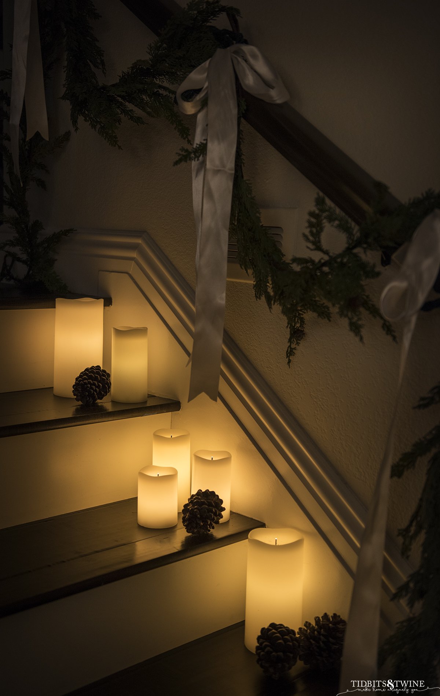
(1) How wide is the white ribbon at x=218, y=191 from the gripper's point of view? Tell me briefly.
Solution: Best guess: 0.2 ft.
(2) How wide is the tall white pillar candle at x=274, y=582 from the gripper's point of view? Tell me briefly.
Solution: Best guess: 0.3 ft.
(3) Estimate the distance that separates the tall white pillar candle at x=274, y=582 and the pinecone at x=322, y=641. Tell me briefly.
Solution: About 0.4 ft, straight-line.
